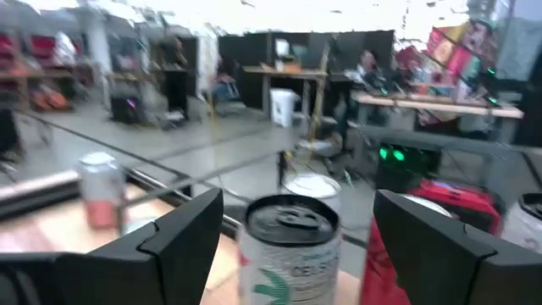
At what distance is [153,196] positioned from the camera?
22.99 inches

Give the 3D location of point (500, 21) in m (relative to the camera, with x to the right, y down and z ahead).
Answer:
(2.211, -1.297, 2.671)

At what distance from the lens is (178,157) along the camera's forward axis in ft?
10.61

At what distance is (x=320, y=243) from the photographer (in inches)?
5.25

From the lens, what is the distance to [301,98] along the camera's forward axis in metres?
4.37

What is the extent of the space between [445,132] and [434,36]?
3.463 ft

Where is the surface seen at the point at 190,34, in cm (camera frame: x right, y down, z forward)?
(-134.8, -190.5, 435.9)

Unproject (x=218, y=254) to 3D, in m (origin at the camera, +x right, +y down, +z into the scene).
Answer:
(-0.088, 0.156, 0.424)

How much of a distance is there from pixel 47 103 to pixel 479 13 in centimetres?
616.9

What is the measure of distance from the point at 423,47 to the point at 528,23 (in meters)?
0.90

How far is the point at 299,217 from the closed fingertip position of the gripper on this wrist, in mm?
47

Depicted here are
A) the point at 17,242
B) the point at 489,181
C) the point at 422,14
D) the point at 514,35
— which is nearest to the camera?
the point at 17,242

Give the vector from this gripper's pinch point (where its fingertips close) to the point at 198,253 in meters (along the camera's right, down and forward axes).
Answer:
(-0.033, 0.011, -0.027)

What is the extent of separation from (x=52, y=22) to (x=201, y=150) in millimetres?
3381

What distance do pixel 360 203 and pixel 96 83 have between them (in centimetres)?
484.5

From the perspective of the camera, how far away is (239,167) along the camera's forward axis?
3035 mm

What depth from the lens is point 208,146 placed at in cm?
364.7

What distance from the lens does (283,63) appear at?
4087 millimetres

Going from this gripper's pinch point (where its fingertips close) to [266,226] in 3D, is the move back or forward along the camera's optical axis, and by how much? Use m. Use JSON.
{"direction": "forward", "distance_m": 0.035}

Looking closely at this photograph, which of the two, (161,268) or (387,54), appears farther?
(387,54)

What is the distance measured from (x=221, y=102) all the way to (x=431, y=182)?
12.001 feet

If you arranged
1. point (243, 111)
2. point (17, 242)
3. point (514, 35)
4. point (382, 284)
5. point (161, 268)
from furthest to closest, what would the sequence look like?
point (243, 111) > point (514, 35) > point (17, 242) > point (382, 284) > point (161, 268)

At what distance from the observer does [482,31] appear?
2709mm

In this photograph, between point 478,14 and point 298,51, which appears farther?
point 298,51

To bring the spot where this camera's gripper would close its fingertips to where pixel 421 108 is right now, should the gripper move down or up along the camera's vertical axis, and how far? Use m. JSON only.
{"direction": "up", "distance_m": 0.421}

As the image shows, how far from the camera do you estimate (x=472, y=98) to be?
8.175 ft

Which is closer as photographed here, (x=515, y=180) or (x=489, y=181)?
(x=489, y=181)
